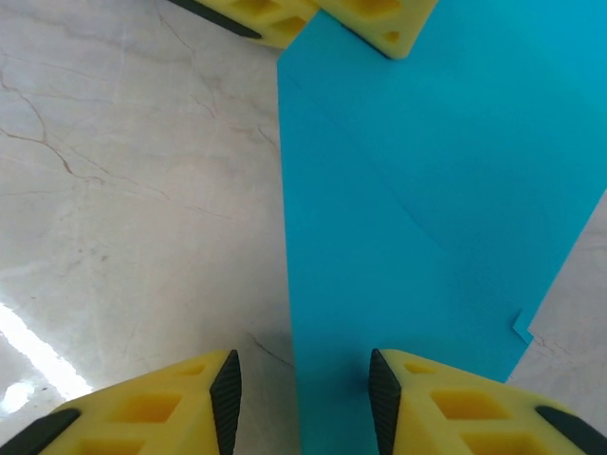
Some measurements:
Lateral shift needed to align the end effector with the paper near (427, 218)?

35 mm right

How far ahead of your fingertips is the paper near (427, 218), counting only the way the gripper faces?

30 mm

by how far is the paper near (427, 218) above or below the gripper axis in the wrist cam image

28 mm up

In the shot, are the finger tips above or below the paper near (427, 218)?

below

